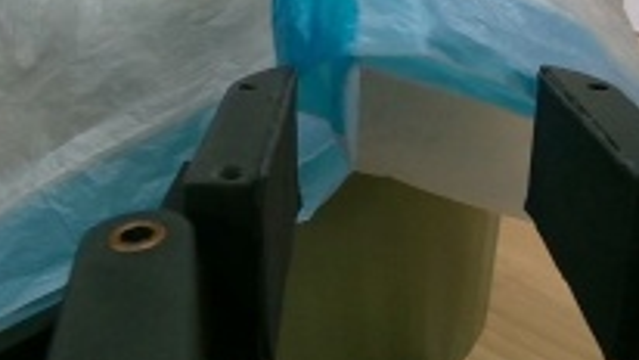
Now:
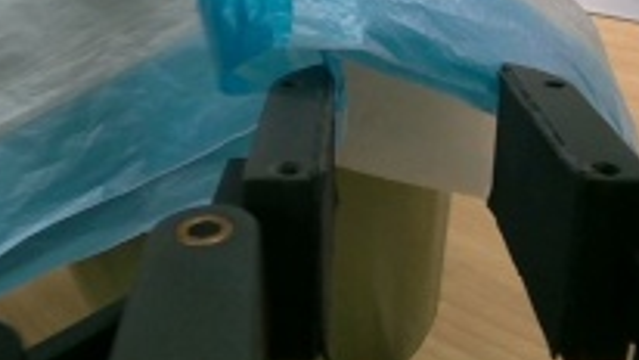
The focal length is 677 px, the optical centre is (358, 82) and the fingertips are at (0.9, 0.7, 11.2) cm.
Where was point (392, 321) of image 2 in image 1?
[439, 330]
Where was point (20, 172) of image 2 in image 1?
[140, 182]
